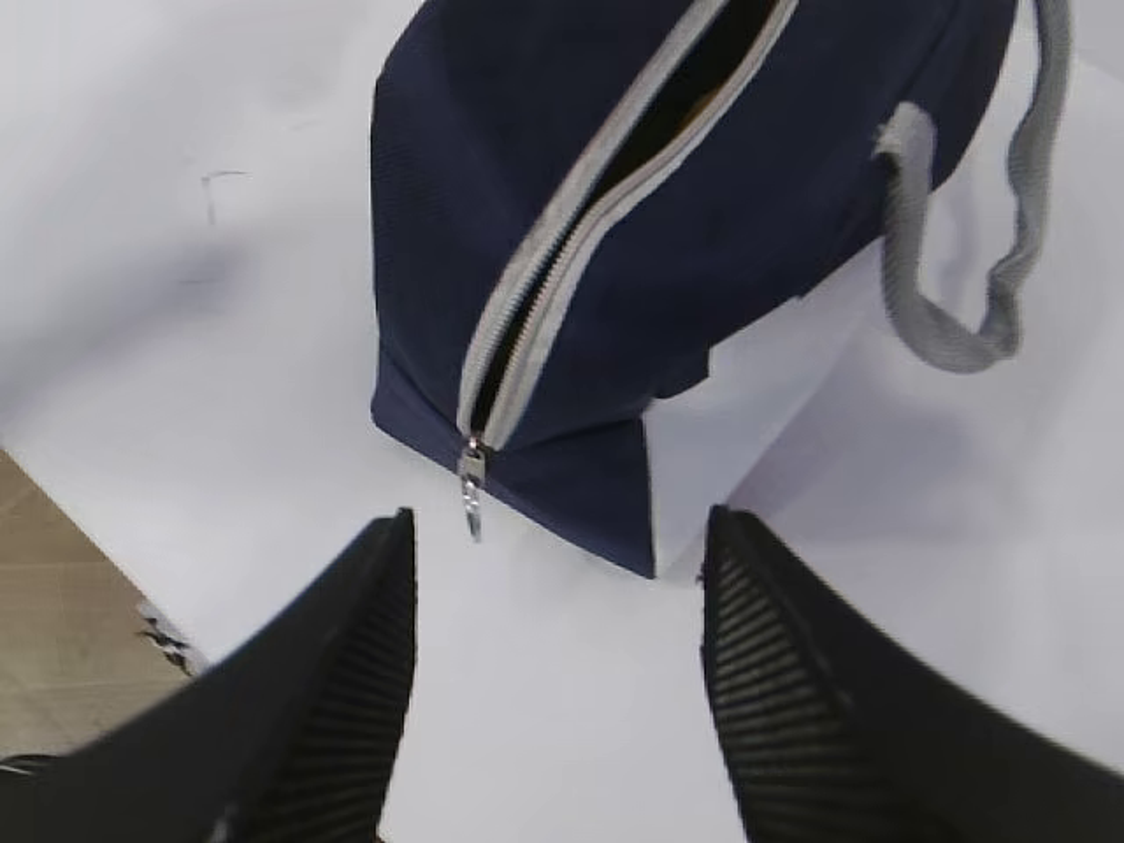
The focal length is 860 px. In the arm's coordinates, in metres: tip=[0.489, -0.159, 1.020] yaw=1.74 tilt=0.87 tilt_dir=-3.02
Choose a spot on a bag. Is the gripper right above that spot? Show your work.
Bag: pixel (615, 183)
Going straight down, the gripper lands at: (510, 711)
Gap right in the picture: about 0.018 m
Gap up in the picture: about 0.106 m
Picture right, in the arm's axes = (cos(yaw), sin(yaw)) = (cos(1.74), sin(1.74)) = (-0.168, 0.986)
Picture up, in the arm's axes = (-sin(yaw), cos(yaw)) = (-0.986, -0.168)
Move = gap right * picture right + gap up * picture up = 0.018 * (-0.168, 0.986) + 0.106 * (-0.986, -0.168) = (-0.108, 0.000) m
New position = tip + move = (0.489, -0.159) + (-0.108, 0.000) = (0.381, -0.159) m
Length of the move = sqrt((-0.108)^2 + 0.000^2) = 0.108 m
Lined up (within 0.02 m)? 0.108 >= 0.02, so no
